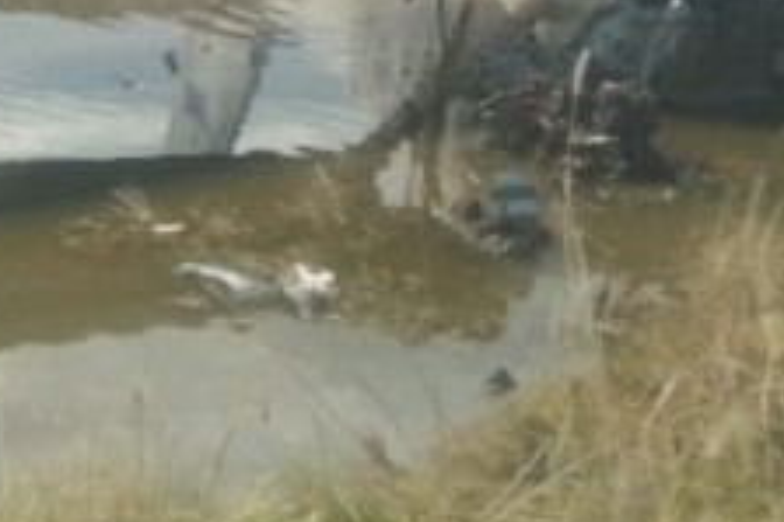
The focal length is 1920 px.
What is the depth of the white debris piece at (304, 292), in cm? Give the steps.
Edges: (278, 280), (337, 280)
Real size ≈ 25.2 cm
Size in pixels = 337 − 278 = 59 px
Depth = focal length × real size ÷ size in pixels = 1920 × 25.2 ÷ 59 = 820.1 cm
